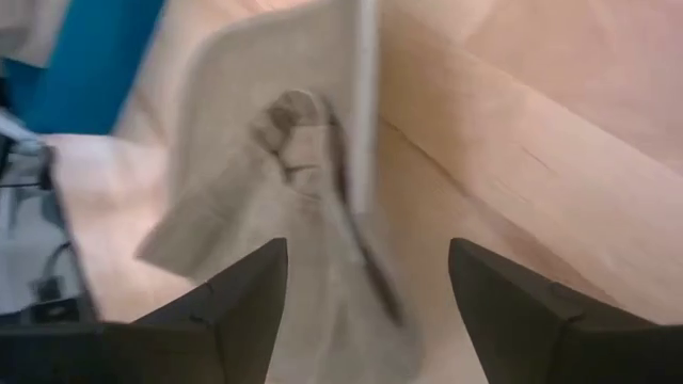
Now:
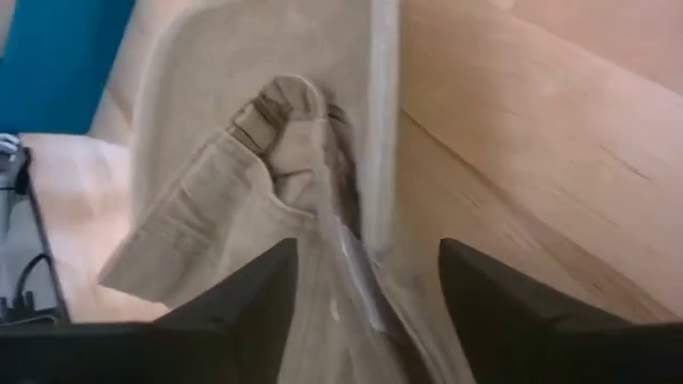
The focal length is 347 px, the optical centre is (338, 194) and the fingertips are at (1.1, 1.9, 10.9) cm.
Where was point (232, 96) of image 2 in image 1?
[249, 106]
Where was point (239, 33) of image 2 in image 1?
[256, 54]
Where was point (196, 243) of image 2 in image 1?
[217, 225]
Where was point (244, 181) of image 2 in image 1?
[259, 175]
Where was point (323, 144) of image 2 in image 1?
[325, 145]
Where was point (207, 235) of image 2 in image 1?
[226, 218]
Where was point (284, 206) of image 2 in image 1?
[293, 193]
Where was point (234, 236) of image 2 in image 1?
[249, 218]
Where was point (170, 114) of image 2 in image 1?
[195, 117]
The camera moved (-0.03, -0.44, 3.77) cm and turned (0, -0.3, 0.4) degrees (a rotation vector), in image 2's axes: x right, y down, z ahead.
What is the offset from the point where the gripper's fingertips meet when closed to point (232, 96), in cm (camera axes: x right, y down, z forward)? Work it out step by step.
In image 1: (249, 106)
Lens distortion: small
Without the rotation = (249, 106) rotated by (0, 0.3, -0.4) degrees = (250, 107)
Shift in x = 250 - 232 = 18 px
Pixels from centre = 250 - 338 = -88 px
Depth = (focal length * move right - pixels from centre * move ahead) / shift = (347 * (-0.03) - (-88) * 3.77) / 18 = (-10.41 - (-331.76)) / 18 = 321.35 / 18 = 17.9 cm
Right of the camera = (x - centre x) * depth / focal length = (232 - 338) * 17.9 / 347 = -5.5 cm
Down from the camera = (y - centre y) * depth / focal length = (96 - 194) * 17.9 / 347 = -5.1 cm
Offset = (right, down, depth) - fingertips = (-5.5, -5.1, 17.9) - (1.1, 1.9, 10.9) = (-6.6, -7.0, 7.0) cm
Would closing now pinch that exact spot? no
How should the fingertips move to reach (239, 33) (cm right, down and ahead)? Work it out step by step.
In image 1: (256, 54)
Lens distortion: small
Without the rotation = (256, 54) rotated by (0, 0.3, -0.4) degrees = (257, 55)
Shift in y = 55 - 33 = 22 px
Pixels from centre = 55 - 194 = -139 px
Depth = (focal length * move down - pixels from centre * move ahead) / shift = (347 * (-0.44) - (-139) * 3.77) / 22 = (-152.68 - (-524.03)) / 22 = 371.35 / 22 = 16.9 cm
Right of the camera = (x - centre x) * depth / focal length = (239 - 338) * 16.9 / 347 = -4.8 cm
Down from the camera = (y - centre y) * depth / focal length = (33 - 194) * 16.9 / 347 = -7.8 cm
Offset = (right, down, depth) - fingertips = (-4.8, -7.8, 16.9) - (1.1, 1.9, 10.9) = (-5.9, -9.7, 6.0) cm
Would closing now pinch that exact spot? no
